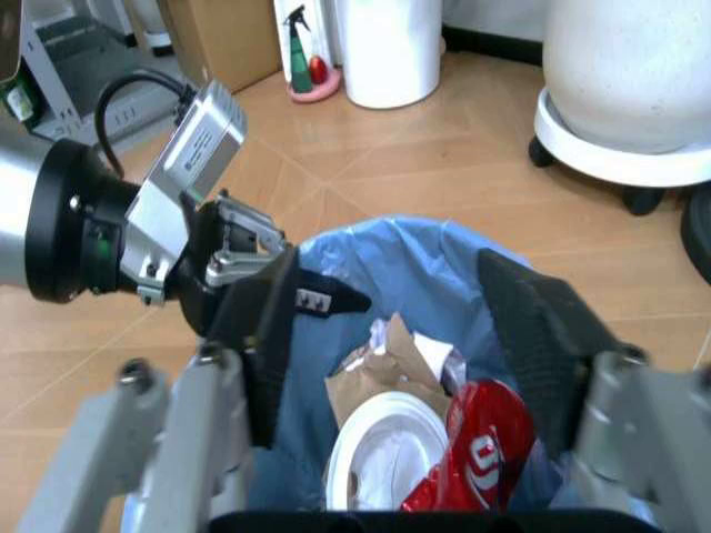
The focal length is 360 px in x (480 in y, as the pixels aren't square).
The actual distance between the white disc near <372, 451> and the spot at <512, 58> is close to 141.2 centimeters.
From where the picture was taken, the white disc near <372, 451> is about 23.4 centimeters away.
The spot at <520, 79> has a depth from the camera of 122.2 centimeters.
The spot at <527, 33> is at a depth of 126.9 centimeters.
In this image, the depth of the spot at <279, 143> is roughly 120.9 centimeters.
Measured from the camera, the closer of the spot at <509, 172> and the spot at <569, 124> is the spot at <569, 124>.
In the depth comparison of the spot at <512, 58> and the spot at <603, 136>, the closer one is the spot at <603, 136>.
